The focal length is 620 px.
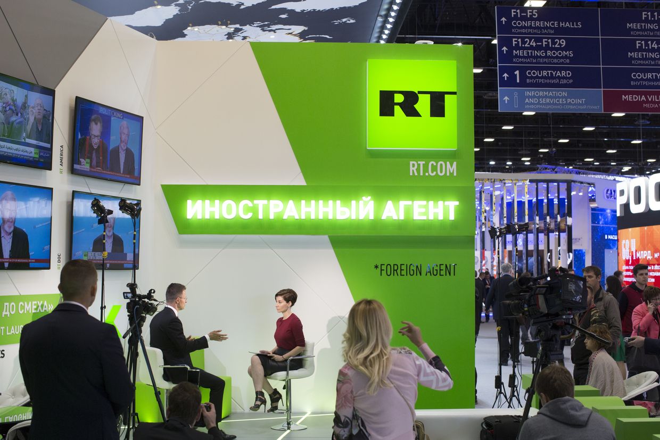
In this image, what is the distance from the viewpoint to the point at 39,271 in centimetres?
475

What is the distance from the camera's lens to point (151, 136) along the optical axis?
19.8 ft

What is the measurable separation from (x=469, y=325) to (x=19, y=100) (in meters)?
4.33

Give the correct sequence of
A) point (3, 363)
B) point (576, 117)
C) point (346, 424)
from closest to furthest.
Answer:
point (346, 424), point (3, 363), point (576, 117)

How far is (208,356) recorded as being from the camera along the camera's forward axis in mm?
5961

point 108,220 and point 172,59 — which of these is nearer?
point 108,220

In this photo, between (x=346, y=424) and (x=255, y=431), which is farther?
(x=255, y=431)

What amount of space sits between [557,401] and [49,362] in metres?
2.08

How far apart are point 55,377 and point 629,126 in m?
20.0

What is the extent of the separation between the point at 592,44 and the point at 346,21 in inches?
124

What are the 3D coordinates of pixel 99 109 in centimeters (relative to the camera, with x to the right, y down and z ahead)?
(-199, -95, 533)

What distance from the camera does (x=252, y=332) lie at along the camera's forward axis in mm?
5969

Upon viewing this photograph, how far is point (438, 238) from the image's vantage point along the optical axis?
598 centimetres

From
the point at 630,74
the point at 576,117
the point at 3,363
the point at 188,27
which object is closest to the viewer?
the point at 3,363

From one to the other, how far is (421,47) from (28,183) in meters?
3.76

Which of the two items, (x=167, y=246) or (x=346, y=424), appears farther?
(x=167, y=246)

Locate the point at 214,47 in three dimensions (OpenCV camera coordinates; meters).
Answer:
(-1.14, -1.71, 6.10)

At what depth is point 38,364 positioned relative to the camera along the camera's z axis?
8.05ft

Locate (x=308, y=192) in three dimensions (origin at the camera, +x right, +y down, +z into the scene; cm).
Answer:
(-21, -26, 592)

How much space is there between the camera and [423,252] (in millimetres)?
5980

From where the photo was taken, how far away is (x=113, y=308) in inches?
211

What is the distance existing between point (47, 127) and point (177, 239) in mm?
1664

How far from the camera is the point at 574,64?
281 inches
